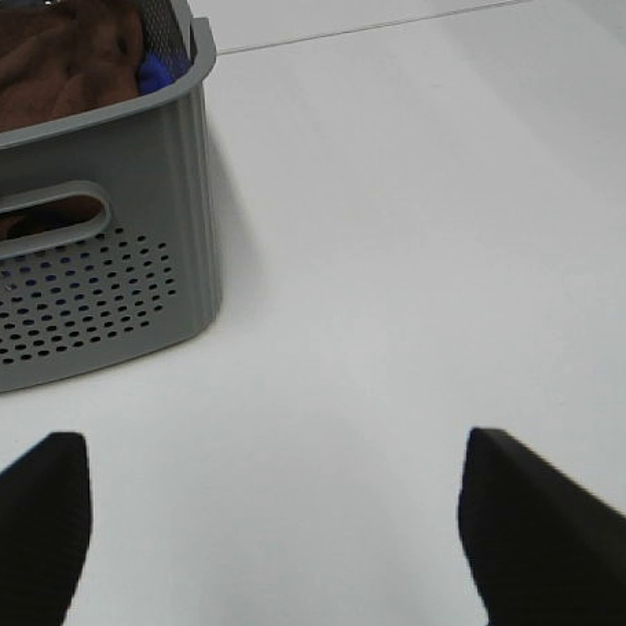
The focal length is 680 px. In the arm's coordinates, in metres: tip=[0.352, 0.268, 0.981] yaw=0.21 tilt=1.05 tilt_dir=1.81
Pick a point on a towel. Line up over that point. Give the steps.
Towel: pixel (15, 77)
Spot straight below the gripper: below the image
Gap right in the image ≈ -0.186 m
Gap up in the image ≈ 0.376 m
Image right, in the arm's axes = (cos(yaw), sin(yaw)) = (cos(0.21), sin(0.21)) = (0.978, 0.208)
Image up, in the arm's axes = (-sin(yaw), cos(yaw)) = (-0.208, 0.978)
Move = gap right · image right + gap up · image up = -0.186 · (0.978, 0.208) + 0.376 · (-0.208, 0.978) = (-0.260, 0.329) m
Target = tip + move = (0.352, 0.268) + (-0.260, 0.329) = (0.092, 0.597) m
Length of the move = √((-0.260)² + 0.329²) = 0.419 m
Lined up before the move (within 0.02 m)? 0.419 ≥ 0.02, so no
